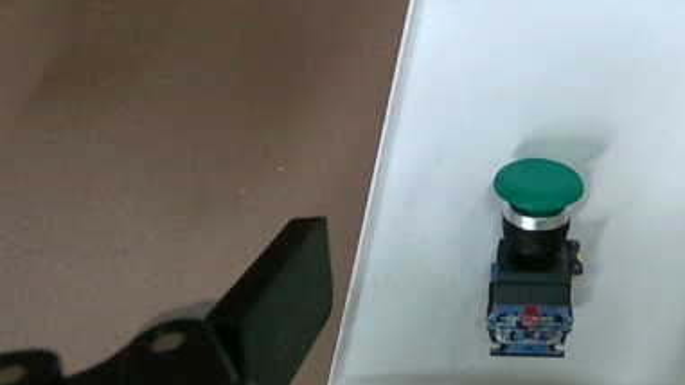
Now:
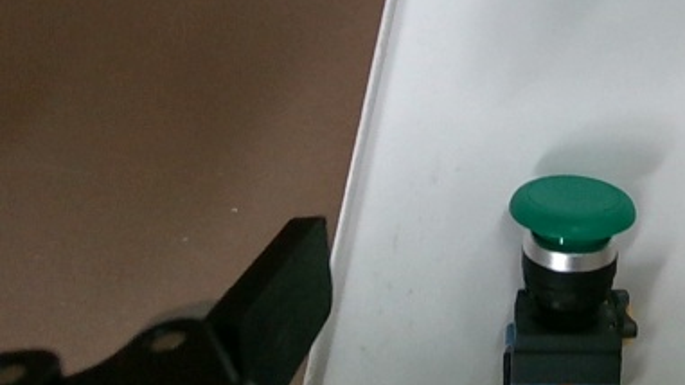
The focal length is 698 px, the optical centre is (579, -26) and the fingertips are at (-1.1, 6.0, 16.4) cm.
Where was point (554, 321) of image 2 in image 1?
[524, 262]
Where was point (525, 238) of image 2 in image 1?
[504, 205]
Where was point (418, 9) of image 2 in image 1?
[426, 38]
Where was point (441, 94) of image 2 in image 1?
[444, 100]
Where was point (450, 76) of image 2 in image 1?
[451, 87]
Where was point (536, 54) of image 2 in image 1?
[515, 71]
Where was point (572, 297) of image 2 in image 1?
[537, 247]
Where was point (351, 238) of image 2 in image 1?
[378, 202]
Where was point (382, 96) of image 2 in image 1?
[400, 102]
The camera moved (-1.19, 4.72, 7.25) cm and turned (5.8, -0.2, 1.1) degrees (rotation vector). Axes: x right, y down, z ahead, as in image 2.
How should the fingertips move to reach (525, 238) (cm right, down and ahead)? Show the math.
Same point in image 1: (504, 205)
Lens distortion: small
Corrected for the turn = (504, 205) rotated by (-5.8, 0.2, -1.1) degrees = (509, 288)
Disparity in y = 288 - 238 = 50 px
Pixels from centre = 288 - (-26) = 314 px
Depth = (focal length * move down - pixels from centre * move ahead) / disparity = (698 * 4.72 - 314 * 7.25) / 50 = (3294.56 - 2276.5) / 50 = 1018.06 / 50 = 20.4 cm
Right of the camera = (x - centre x) * depth / focal length = (525 - 579) * 20.4 / 698 = -1.6 cm
Down from the camera = (y - centre y) * depth / focal length = (238 - (-26)) * 20.4 / 698 = 7.7 cm
From the fingertips = (right, down, depth) - fingertips = (-1.6, 7.7, 20.4) - (-1.1, 6.0, 16.4) = (-0.5, 1.7, 4.0) cm
Between the fingers? no
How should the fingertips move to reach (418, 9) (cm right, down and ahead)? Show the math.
Same point in image 1: (426, 38)
Lens distortion: small
Corrected for the turn = (426, 38) rotated by (-5.8, 0.2, -1.1) degrees = (428, 113)
Disparity in y = 113 - 9 = 104 px
Pixels from centre = 113 - (-26) = 139 px
Depth = (focal length * move down - pixels from centre * move ahead) / disparity = (698 * 4.72 - 139 * 7.25) / 104 = (3294.56 - 1007.75) / 104 = 2286.81 / 104 = 22.0 cm
Right of the camera = (x - centre x) * depth / focal length = (418 - 579) * 22.0 / 698 = -5.1 cm
Down from the camera = (y - centre y) * depth / focal length = (9 - (-26)) * 22.0 / 698 = 1.1 cm
From the fingertips = (right, down, depth) - fingertips = (-5.1, 1.1, 22.0) - (-1.1, 6.0, 16.4) = (-4.0, -4.9, 5.6) cm
Between the fingers? no
